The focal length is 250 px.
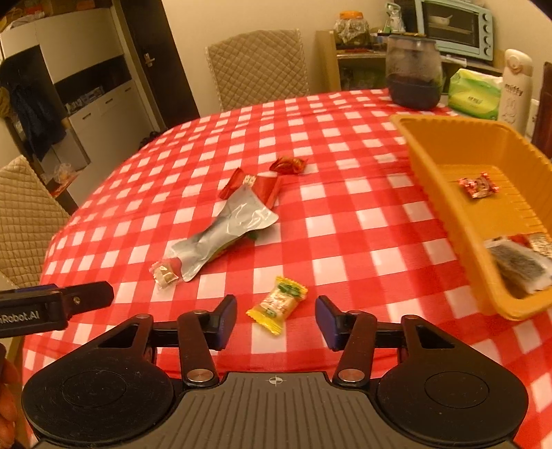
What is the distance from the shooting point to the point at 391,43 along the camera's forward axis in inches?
14.55

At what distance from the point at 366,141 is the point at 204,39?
121.7 cm

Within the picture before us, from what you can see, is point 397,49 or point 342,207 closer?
point 342,207

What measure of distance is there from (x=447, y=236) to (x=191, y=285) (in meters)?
0.26

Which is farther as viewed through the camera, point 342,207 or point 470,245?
point 342,207

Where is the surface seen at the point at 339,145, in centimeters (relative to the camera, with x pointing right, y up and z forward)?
(9.8, 14.2, 36.7)

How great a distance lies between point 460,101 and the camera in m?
0.40

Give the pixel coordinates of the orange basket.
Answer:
[445,204]

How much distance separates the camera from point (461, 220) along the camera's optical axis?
0.15 meters

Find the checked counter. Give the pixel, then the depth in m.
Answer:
(345, 214), 0.264 m

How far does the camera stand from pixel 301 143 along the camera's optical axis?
39.3 centimetres

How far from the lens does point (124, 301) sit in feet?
0.80

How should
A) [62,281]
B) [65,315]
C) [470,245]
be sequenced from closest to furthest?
[65,315]
[470,245]
[62,281]

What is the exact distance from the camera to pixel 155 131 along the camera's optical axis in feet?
9.08

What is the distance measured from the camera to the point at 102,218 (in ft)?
1.22

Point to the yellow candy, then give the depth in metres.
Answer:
(278, 304), 0.198 metres

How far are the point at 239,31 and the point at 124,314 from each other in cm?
136.6

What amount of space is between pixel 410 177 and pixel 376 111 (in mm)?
234

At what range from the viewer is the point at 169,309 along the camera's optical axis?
22.7 centimetres

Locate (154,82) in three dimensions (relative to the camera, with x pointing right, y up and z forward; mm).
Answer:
(-1466, 1909, 2471)
